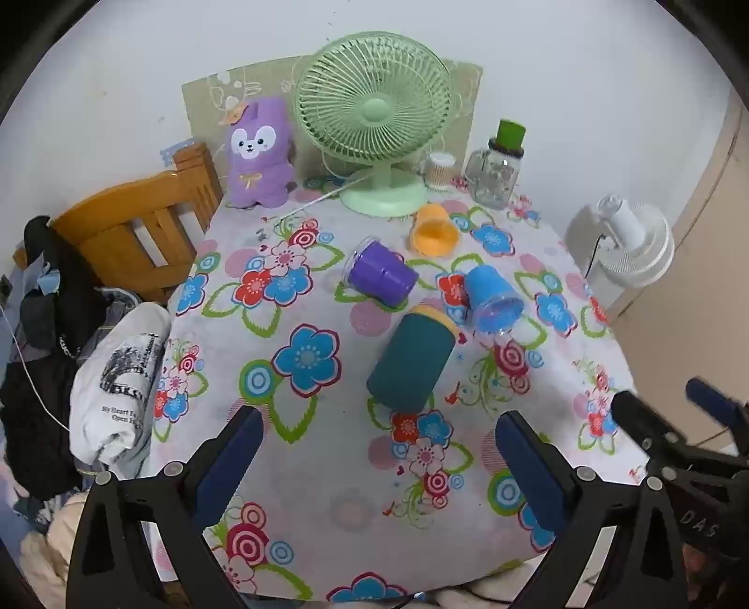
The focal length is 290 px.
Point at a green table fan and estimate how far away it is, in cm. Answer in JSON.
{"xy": [375, 117], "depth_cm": 30.2}
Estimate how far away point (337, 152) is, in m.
0.379
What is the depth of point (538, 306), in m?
0.400
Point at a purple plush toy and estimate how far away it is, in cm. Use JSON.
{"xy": [260, 155], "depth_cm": 42.6}
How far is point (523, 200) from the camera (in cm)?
57.4
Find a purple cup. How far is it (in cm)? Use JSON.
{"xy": [382, 277], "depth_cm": 35.0}
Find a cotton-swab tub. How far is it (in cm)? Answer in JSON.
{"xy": [440, 171], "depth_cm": 52.1}
